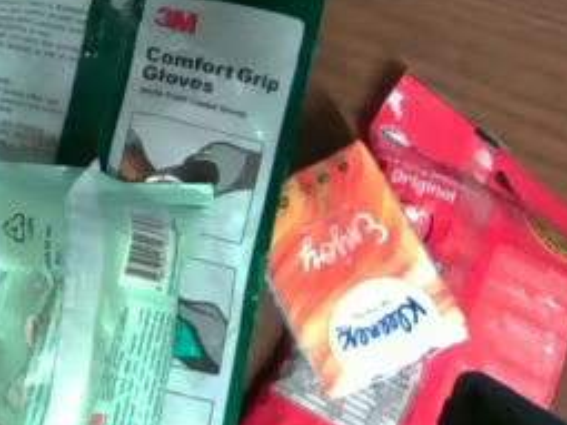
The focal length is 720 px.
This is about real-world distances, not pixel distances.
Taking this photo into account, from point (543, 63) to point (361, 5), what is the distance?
0.088 m

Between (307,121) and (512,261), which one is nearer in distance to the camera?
(512,261)

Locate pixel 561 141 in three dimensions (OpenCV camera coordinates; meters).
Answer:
(0.120, -0.032, 0.346)

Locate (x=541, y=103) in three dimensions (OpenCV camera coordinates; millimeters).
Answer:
(112, -49, 346)

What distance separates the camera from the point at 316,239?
25.9 cm

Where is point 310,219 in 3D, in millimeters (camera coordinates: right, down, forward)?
(8, 2, 262)

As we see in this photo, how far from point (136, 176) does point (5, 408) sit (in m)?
0.090

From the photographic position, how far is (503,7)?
34.6 centimetres

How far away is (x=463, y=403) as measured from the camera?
99 mm

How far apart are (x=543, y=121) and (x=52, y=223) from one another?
22.8cm

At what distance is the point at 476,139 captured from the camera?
0.309 meters

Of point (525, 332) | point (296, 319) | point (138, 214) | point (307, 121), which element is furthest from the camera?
point (307, 121)

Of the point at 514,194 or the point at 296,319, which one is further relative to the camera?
the point at 514,194

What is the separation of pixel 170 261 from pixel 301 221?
0.051 meters

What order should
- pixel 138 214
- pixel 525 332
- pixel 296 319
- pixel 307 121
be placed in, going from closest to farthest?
pixel 138 214, pixel 296 319, pixel 525 332, pixel 307 121

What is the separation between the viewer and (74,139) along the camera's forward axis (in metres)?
0.256

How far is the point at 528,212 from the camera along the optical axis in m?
0.301

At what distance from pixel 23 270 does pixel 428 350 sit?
13.3 centimetres

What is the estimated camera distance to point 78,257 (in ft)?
0.715

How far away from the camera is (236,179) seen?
26.6 cm

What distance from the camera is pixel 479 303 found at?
27.4 cm

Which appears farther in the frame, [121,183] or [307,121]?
[307,121]

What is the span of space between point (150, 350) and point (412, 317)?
0.085m
